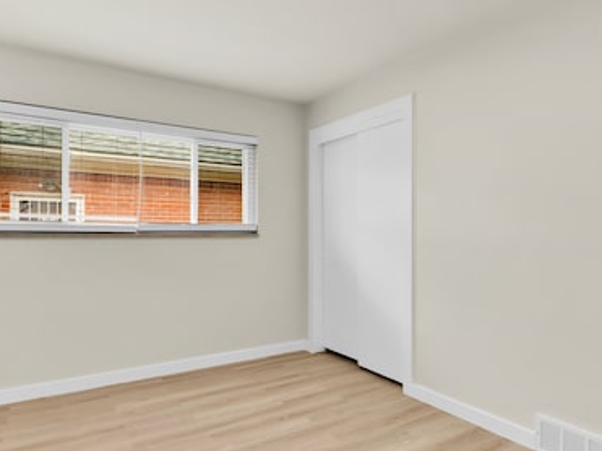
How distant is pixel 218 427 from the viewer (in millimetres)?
2759

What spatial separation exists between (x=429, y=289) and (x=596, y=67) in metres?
1.65

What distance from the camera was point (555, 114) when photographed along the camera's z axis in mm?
2235

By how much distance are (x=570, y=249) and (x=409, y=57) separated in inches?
68.7

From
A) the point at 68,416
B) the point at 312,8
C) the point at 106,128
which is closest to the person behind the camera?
the point at 312,8

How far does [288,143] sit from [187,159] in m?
0.97

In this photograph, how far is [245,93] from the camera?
4.10 meters

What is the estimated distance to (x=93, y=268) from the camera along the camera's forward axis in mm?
3487

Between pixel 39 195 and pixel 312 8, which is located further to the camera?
pixel 39 195

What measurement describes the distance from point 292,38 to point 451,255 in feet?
5.77

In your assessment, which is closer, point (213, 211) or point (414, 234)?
point (414, 234)

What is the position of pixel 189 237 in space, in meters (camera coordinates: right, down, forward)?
(-0.92, 0.10, 3.88)

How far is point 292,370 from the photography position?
3.79 m

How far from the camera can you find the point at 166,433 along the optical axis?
106 inches

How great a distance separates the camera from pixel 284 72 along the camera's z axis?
3.54m

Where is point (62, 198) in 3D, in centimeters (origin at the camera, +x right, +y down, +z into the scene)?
(-171, -20, 343)

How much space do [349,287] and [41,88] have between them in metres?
2.77

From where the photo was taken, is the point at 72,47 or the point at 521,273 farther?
the point at 72,47

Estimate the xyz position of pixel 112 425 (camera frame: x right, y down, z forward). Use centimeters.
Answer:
(-111, 120, 283)

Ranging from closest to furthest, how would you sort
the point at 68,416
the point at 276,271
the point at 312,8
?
the point at 312,8, the point at 68,416, the point at 276,271

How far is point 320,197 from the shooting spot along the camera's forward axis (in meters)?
4.29

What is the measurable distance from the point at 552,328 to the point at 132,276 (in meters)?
2.96

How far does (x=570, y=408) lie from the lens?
2177 mm
